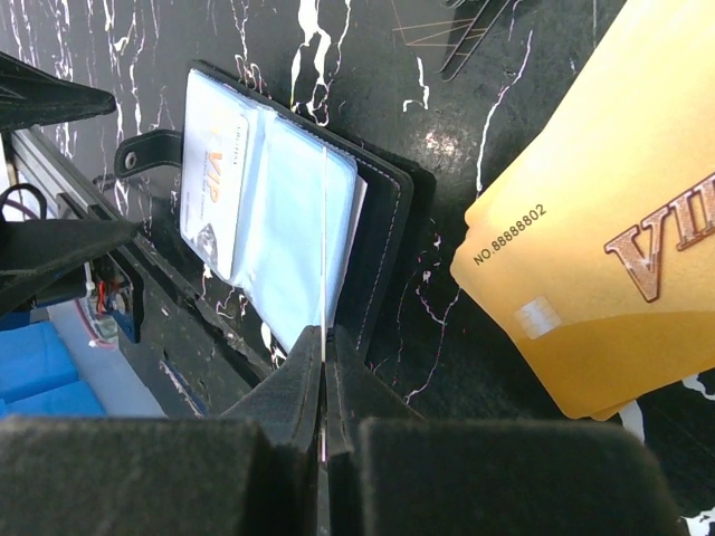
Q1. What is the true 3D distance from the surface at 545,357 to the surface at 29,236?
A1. I get 0.275 m.

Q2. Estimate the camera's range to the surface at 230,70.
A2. Roughly 0.227 m from the viewpoint.

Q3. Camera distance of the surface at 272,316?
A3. The depth is 0.227 m.

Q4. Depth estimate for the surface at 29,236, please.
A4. The depth is 0.264 m.

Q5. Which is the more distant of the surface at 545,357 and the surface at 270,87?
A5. The surface at 270,87 sits farther back.

